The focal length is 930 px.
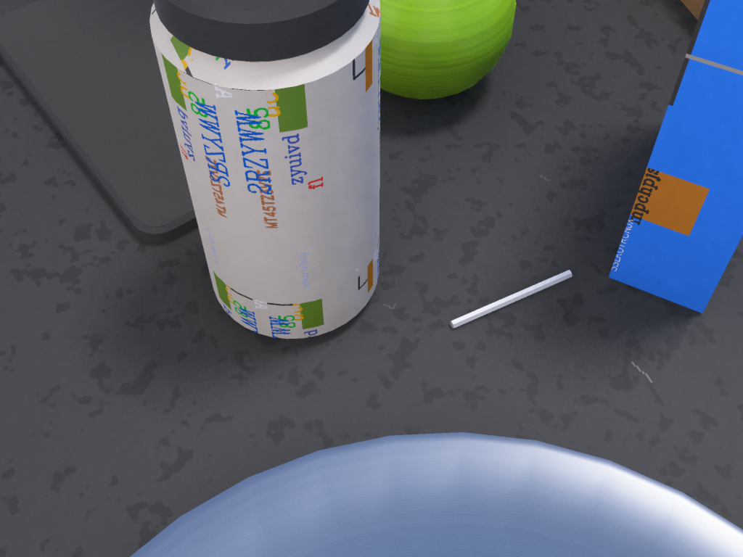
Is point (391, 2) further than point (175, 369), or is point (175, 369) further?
point (391, 2)

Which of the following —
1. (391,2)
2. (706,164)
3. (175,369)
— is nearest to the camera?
(706,164)

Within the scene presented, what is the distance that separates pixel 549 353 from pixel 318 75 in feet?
0.463

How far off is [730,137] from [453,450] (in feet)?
0.400

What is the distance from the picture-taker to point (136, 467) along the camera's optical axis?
0.972 ft

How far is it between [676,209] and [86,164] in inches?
8.73

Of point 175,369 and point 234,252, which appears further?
point 175,369

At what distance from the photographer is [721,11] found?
0.240 meters

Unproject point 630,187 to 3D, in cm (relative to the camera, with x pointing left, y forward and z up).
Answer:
(-10.1, 36.5, 3.6)

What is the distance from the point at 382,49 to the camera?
35.4cm

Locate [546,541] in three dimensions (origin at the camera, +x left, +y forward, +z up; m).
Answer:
(-0.051, 0.269, -0.076)

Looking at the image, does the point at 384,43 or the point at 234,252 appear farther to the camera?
the point at 384,43

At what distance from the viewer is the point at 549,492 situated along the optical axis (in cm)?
27.4

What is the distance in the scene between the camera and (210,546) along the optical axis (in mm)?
264

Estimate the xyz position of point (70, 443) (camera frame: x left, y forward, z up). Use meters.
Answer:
(0.098, 0.301, -0.053)

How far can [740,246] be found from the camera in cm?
34.8

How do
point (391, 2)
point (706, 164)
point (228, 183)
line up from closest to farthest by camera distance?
point (228, 183) → point (706, 164) → point (391, 2)

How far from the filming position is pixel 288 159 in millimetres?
246

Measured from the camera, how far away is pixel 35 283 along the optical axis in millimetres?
339

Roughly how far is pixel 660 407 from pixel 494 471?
69 millimetres

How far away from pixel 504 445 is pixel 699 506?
5.8cm

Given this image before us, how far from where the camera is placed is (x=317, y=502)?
27.2 centimetres

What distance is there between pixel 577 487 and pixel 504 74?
198mm
